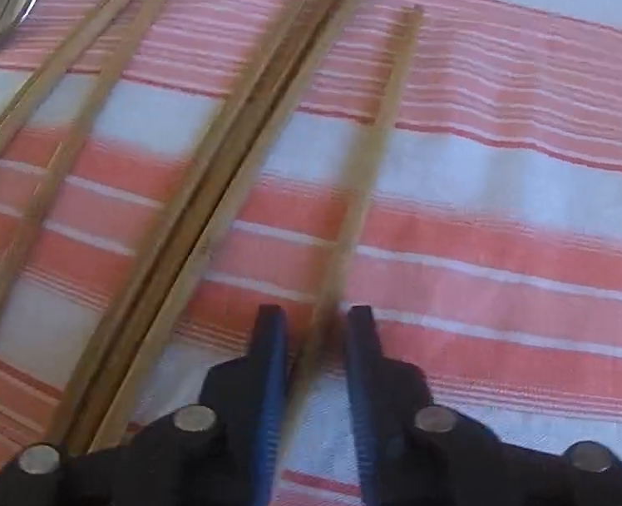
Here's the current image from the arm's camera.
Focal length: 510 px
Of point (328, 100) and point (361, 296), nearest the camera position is point (361, 296).
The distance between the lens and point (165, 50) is 18cm.
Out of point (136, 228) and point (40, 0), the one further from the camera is point (40, 0).
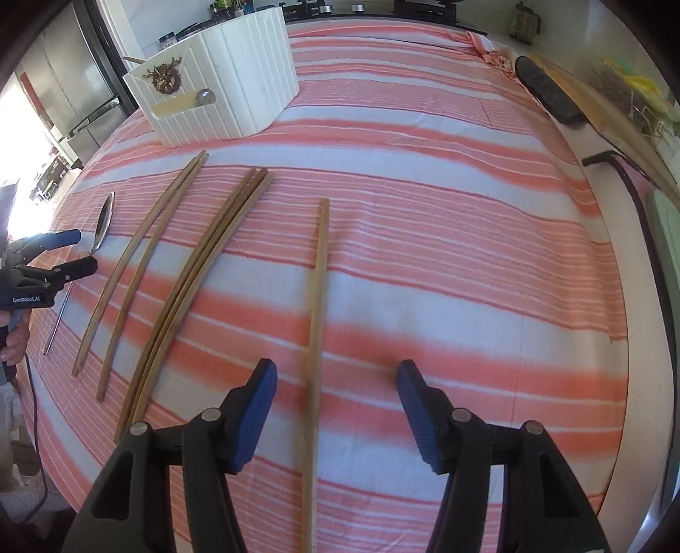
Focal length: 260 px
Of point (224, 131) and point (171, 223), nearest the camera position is point (171, 223).
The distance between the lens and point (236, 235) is 16cm.
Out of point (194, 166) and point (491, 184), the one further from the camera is point (194, 166).
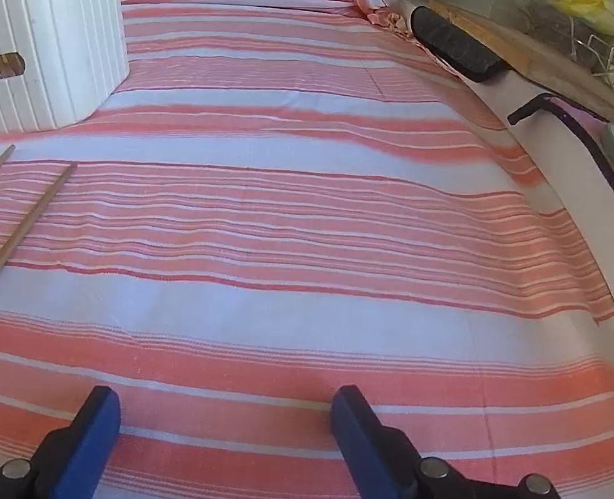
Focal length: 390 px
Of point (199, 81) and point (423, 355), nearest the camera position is point (423, 355).
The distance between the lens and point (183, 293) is 14cm.
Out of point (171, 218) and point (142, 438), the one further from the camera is point (171, 218).
